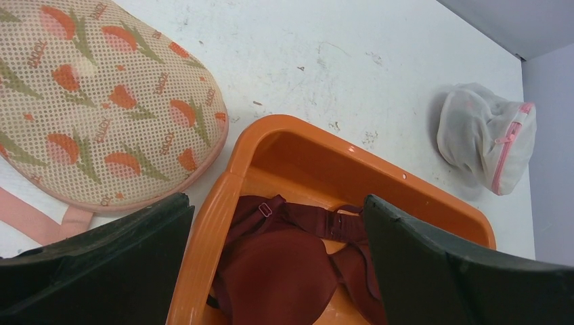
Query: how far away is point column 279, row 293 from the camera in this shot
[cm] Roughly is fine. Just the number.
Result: 31
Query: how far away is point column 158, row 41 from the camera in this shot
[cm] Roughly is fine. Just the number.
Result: 28
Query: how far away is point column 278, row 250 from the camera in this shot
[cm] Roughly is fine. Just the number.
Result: 33
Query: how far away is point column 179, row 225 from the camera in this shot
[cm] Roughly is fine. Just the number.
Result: 13
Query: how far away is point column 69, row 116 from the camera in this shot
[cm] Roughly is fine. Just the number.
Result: 24
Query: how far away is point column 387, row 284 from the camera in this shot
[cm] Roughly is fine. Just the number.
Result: 11
